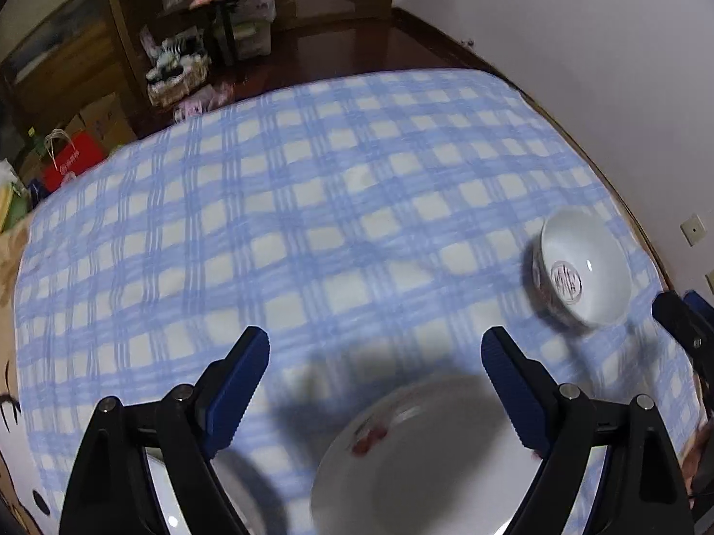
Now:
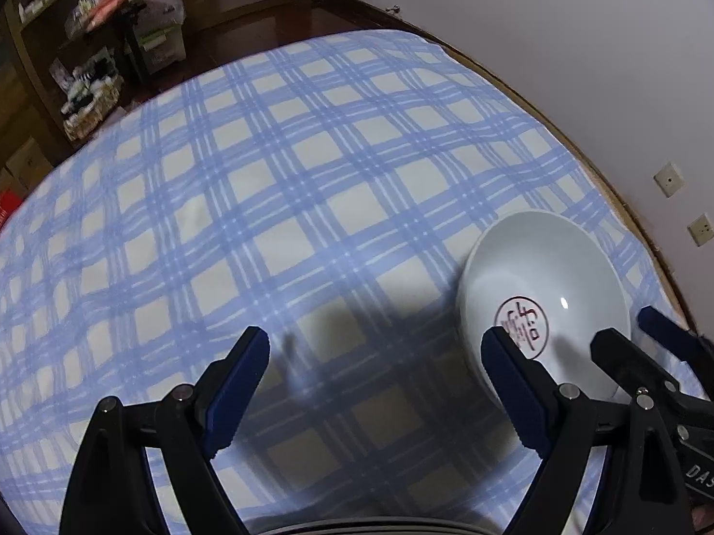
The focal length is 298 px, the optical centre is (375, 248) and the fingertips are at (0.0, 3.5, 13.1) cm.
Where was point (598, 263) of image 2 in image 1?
[619, 259]
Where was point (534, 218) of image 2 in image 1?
[577, 215]
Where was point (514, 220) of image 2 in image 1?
[567, 213]
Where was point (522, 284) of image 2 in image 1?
[567, 256]
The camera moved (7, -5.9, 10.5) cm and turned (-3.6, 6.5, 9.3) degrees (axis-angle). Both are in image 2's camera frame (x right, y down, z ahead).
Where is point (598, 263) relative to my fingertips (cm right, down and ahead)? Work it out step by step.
Same point in image 1: (619, 259)
Lens distortion: too large to triangulate
Depth ≈ 14.0 cm
Right of the camera ≈ 13.2 cm
Down from the camera ≈ 0.8 cm
Offset = (right, down, depth) − fingertips = (13.2, 0.8, 14.0) − (0.0, 3.5, 13.1) = (13.2, -2.7, 0.9) cm
Would the fingertips close on that exact spot? no
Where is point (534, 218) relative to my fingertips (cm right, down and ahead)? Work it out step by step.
Same point in image 1: (577, 215)
Lens distortion: too large to triangulate
Depth ≈ 14.3 cm
Right of the camera ≈ 8.5 cm
Down from the camera ≈ -1.6 cm
Offset = (right, down, depth) − fingertips = (8.5, -1.6, 14.3) − (0.0, 3.5, 13.1) = (8.5, -5.1, 1.2) cm
Would the fingertips close on that exact spot? no
